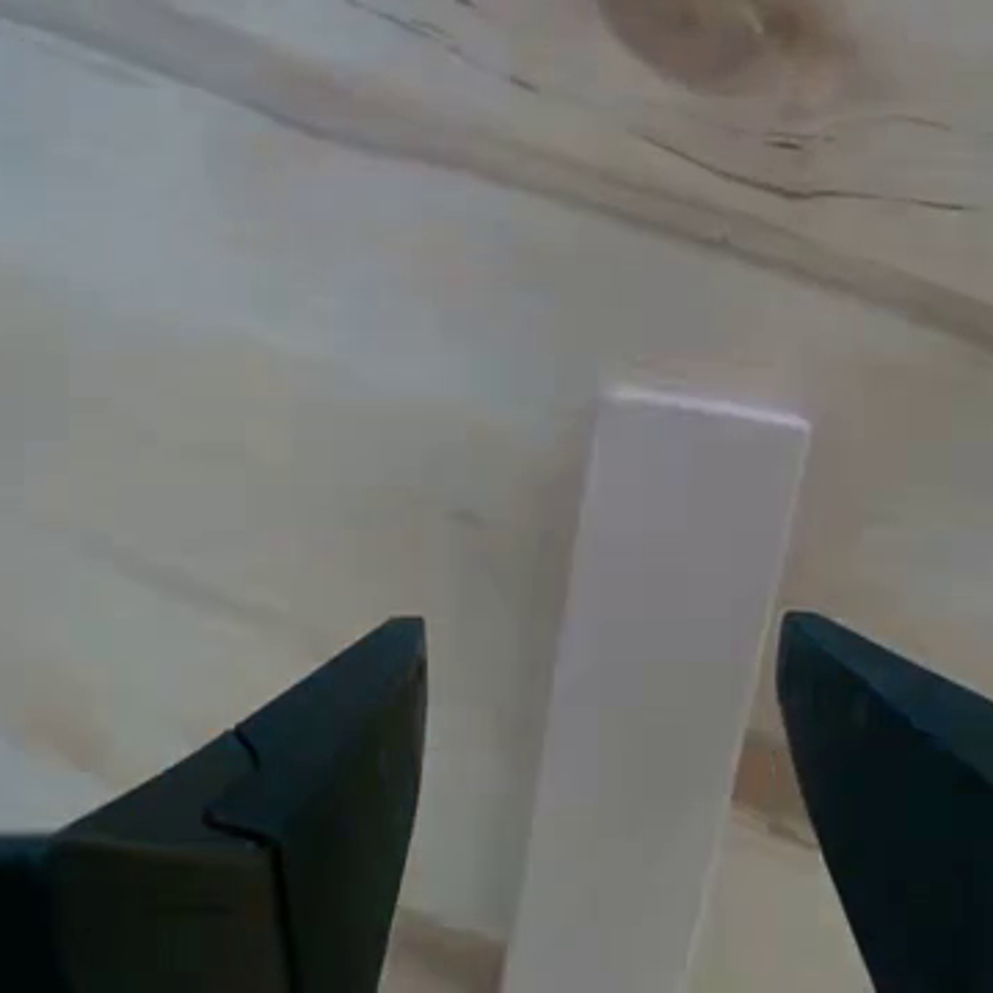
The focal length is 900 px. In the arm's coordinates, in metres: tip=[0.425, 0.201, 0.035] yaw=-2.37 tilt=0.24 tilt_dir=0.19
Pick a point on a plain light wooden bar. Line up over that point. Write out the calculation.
Plain light wooden bar: pixel (663, 663)
Spot straight below the gripper: (637, 581)
Error right in the image ~ 0.004 m
Error up in the image ~ -0.013 m
Image right, in the arm's axes = (cos(yaw), sin(yaw)) = (cos(-2.37), sin(-2.37)) = (-0.717, -0.697)
Image up, in the arm's axes = (-sin(yaw), cos(yaw)) = (0.697, -0.717)
Move = error right * image right + error up * image up = 0.004 * (-0.717, -0.697) + (-0.013) * (0.697, -0.717) = (-0.012, 0.007) m
New position = tip + move = (0.425, 0.201) + (-0.012, 0.007) = (0.413, 0.208) m
Distance to move = sqrt((-0.012)**2 + 0.007**2) = 0.014 m
Lined up already (within 0.02 m)? 0.014 < 0.02, so yes
